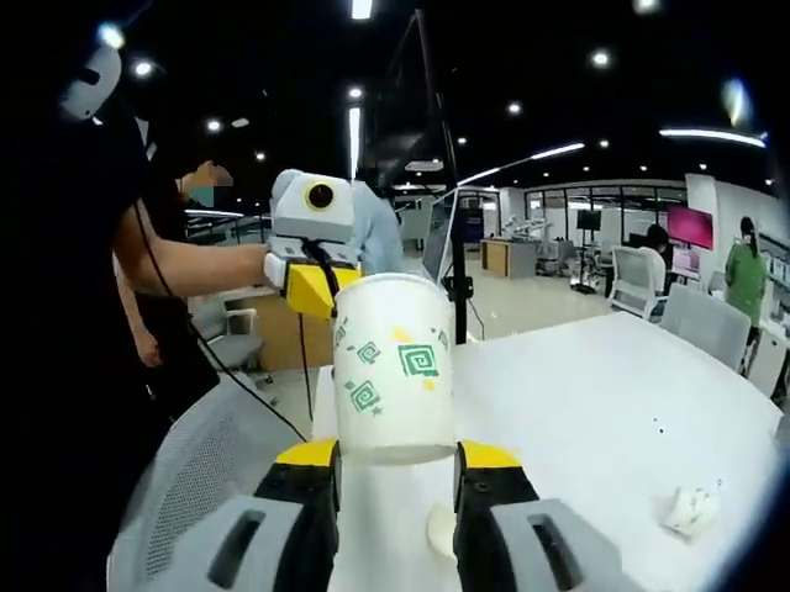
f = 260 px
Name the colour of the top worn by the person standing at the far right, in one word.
Green
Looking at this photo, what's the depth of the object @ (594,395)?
about 400 mm
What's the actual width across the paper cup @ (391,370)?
about 54 mm
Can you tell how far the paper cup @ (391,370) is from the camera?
about 104 mm
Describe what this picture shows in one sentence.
A gripper holds a patterned paper cup above a white table in an open office, while a person on the left holds another gripper device and other people are in the background.
